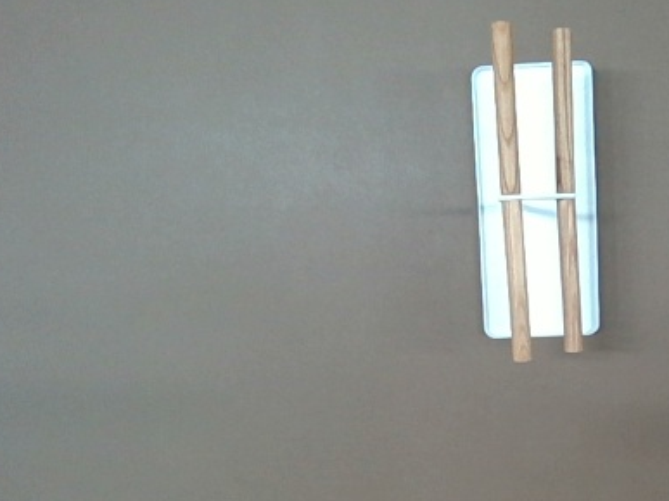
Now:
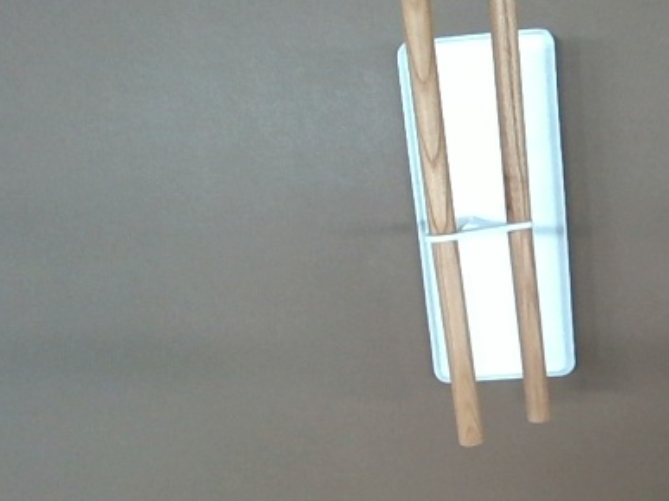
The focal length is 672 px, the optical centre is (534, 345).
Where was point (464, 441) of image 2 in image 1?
[517, 357]
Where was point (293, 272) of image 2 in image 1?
[374, 244]
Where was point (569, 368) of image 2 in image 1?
[594, 329]
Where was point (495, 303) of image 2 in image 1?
[537, 273]
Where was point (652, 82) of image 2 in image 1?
[667, 104]
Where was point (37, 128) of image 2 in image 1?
[184, 123]
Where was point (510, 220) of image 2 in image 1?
[559, 191]
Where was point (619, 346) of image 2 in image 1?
[635, 314]
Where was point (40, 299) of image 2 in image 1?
[167, 259]
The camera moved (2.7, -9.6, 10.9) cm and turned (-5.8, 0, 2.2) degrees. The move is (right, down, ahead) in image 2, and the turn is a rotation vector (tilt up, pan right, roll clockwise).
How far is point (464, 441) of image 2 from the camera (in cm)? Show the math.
In image 1: (517, 357)
Lens distortion: small
With the camera's turn undone = (517, 357) rotated by (5.8, 0, -2.2) degrees = (516, 290)
Disparity in y = 290 − 441 = -151 px
Pixels from centre = 290 − 345 = -55 px
Depth = (focal length × move down − pixels from centre × move ahead) / disparity = (672 × (-9.6) − (-55) × 10.9) / (-151) = (-6451.2 − (-599.5)) / (-151) = -5851.7 / (-151) = 38.8 cm
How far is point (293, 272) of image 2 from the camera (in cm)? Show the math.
In image 1: (374, 244)
Lens distortion: small
With the camera's turn undone = (374, 244) rotated by (5.8, 0, -2.2) degrees = (366, 180)
Disparity in y = 180 − 272 = -92 px
Pixels from centre = 180 − 345 = -165 px
Depth = (focal length × move down − pixels from centre × move ahead) / disparity = (672 × (-9.6) − (-165) × 10.9) / (-92) = (-6451.2 − (-1798.5)) / (-92) = -4652.7 / (-92) = 50.6 cm
